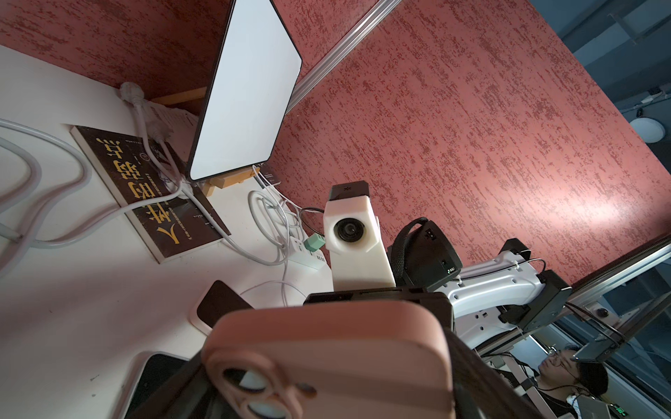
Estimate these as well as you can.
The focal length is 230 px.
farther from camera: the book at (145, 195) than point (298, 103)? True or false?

False.

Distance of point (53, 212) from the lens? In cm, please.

I'd estimate 24.6cm.

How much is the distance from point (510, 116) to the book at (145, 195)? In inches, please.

My estimate is 36.2in.

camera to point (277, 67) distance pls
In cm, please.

51.5cm.

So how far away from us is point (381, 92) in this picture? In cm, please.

77.7cm, roughly.

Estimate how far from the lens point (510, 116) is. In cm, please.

Around 71.0cm.

